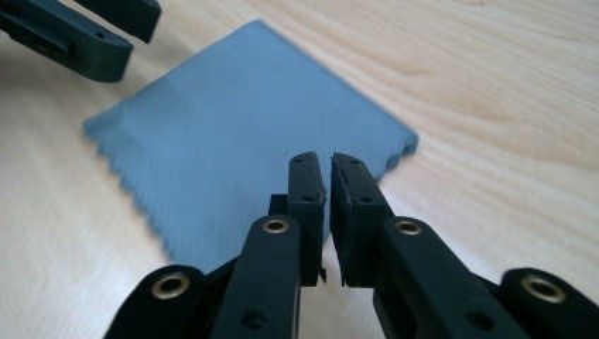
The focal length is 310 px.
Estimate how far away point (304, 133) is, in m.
0.155
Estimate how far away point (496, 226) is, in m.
0.128
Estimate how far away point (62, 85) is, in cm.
18.1
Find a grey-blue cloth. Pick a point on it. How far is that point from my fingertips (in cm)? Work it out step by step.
Where the fingertips would meet: at (323, 187), depth ~ 11.2 cm
Grey-blue cloth: at (201, 139), depth ~ 15.6 cm
Ahead = object depth - fingertip depth = 15.6 - 11.2 = 4.4 cm
Right of the fingertips ~ -5.8 cm
Down from the fingertips ~ -2.2 cm
Total distance = sqrt(ahead**2 + right**2 + down**2) = sqrt(4.4**2 + (-5.8)**2 + (-2.2)**2) = 7.6 cm
